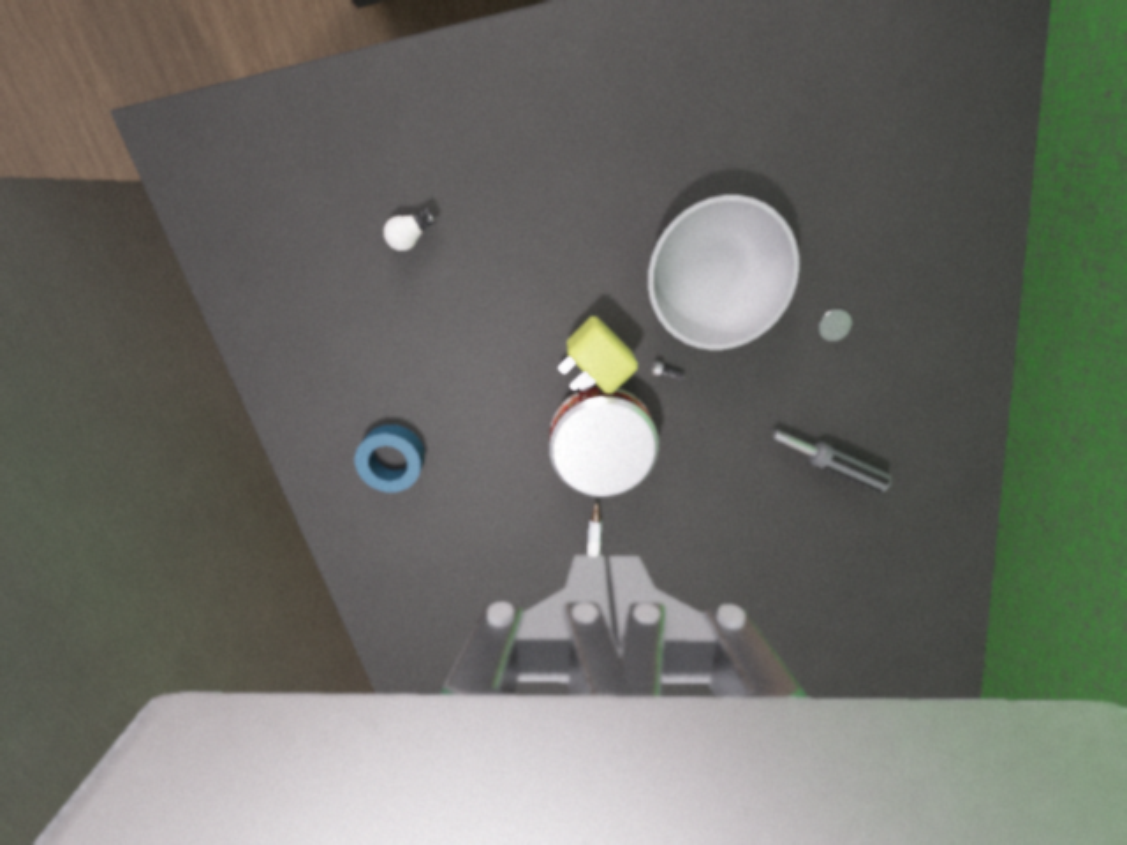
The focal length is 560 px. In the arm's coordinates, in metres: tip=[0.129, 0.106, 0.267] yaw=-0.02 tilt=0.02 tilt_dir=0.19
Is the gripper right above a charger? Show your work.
Charger: pixel (597, 358)
Going straight down, the gripper lands at: (566, 302)
Offset right in the picture ≈ 0.022 m
Offset up in the picture ≈ -0.032 m
Picture right, in the arm's axes = (cos(yaw), sin(yaw)) = (cos(-0.02), sin(-0.02)) = (1.000, -0.020)
Picture up, in the arm's axes = (-sin(yaw), cos(yaw)) = (0.020, 1.000)
Move = offset right * picture right + offset up * picture up = 0.022 * (1.000, -0.020) + (-0.032) * (0.020, 1.000) = (0.021, -0.032) m
New position = tip + move = (0.129, 0.106) + (0.021, -0.032) = (0.150, 0.074) m
Length of the move = sqrt(0.021^2 + (-0.032)^2) = 0.038 m
Lined up (within 0.02 m)? 0.038 >= 0.02, so no
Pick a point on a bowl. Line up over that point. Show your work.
Bowl: pixel (722, 271)
Going straight down, the gripper lands at: (566, 302)
Offset right in the picture ≈ 0.116 m
Offset up in the picture ≈ 0.024 m
Picture right, in the arm's axes = (cos(yaw), sin(yaw)) = (cos(-0.02), sin(-0.02)) = (1.000, -0.020)
Picture up, in the arm's axes = (-sin(yaw), cos(yaw)) = (0.020, 1.000)
Move = offset right * picture right + offset up * picture up = 0.116 * (1.000, -0.020) + 0.024 * (0.020, 1.000) = (0.116, 0.022) m
New position = tip + move = (0.129, 0.106) + (0.116, 0.022) = (0.245, 0.128) m
Length of the move = sqrt(0.116^2 + 0.022^2) = 0.118 m
Lined up before the move (within 0.02 m)? 0.118 >= 0.02, so no
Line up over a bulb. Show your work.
Bulb: pixel (407, 229)
Going straight down, the gripper lands at: (566, 302)
Offset right in the picture ≈ -0.111 m
Offset up in the picture ≈ 0.052 m
Picture right, in the arm's axes = (cos(yaw), sin(yaw)) = (cos(-0.02), sin(-0.02)) = (1.000, -0.020)
Picture up, in the arm's axes = (-sin(yaw), cos(yaw)) = (0.020, 1.000)
Move = offset right * picture right + offset up * picture up = -0.111 * (1.000, -0.020) + 0.052 * (0.020, 1.000) = (-0.110, 0.054) m
New position = tip + move = (0.129, 0.106) + (-0.110, 0.054) = (0.019, 0.160) m
Length of the move = sqrt((-0.110)^2 + 0.054^2) = 0.123 m
Lined up before the move (within 0.02 m)? 0.123 >= 0.02, so no
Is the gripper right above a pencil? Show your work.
Pencil: pixel (594, 532)
Going straight down, the gripper lands at: (566, 302)
Offset right in the picture ≈ 0.028 m
Offset up in the picture ≈ -0.198 m
Picture right, in the arm's axes = (cos(yaw), sin(yaw)) = (cos(-0.02), sin(-0.02)) = (1.000, -0.020)
Picture up, in the arm's axes = (-sin(yaw), cos(yaw)) = (0.020, 1.000)
Move = offset right * picture right + offset up * picture up = 0.028 * (1.000, -0.020) + (-0.198) * (0.020, 1.000) = (0.024, -0.199) m
New position = tip + move = (0.129, 0.106) + (0.024, -0.199) = (0.153, -0.093) m
Length of the move = sqrt(0.024^2 + (-0.199)^2) = 0.200 m
Lined up (within 0.02 m)? 0.200 >= 0.02, so no
